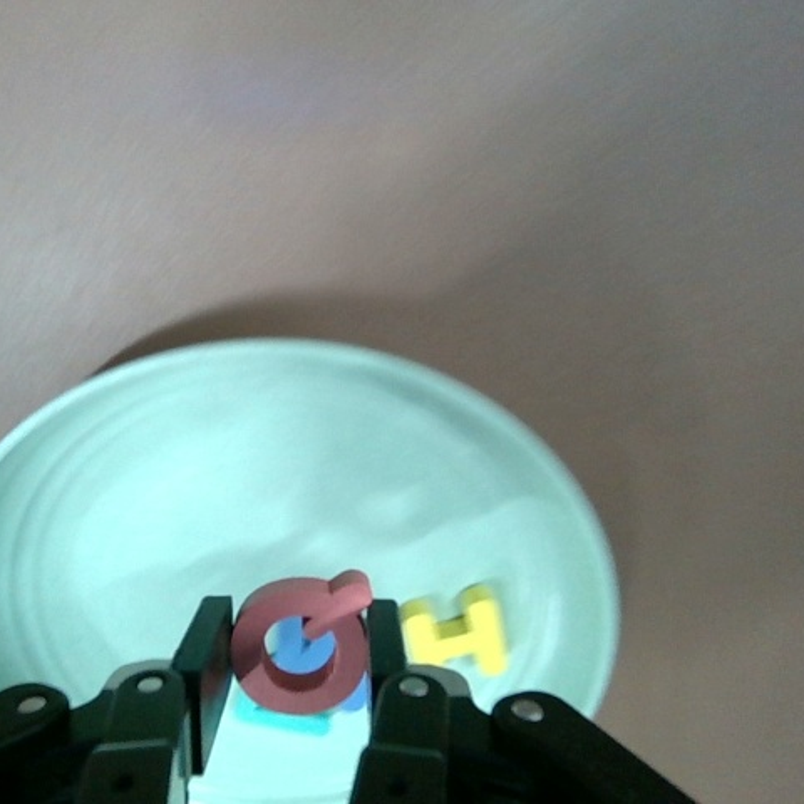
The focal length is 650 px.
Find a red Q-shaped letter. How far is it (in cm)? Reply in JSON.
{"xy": [327, 603], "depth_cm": 14.3}
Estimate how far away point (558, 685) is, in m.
0.208
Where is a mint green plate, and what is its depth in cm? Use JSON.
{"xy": [226, 468], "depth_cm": 19.3}
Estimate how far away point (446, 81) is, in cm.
15.9
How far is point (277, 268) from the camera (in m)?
0.175
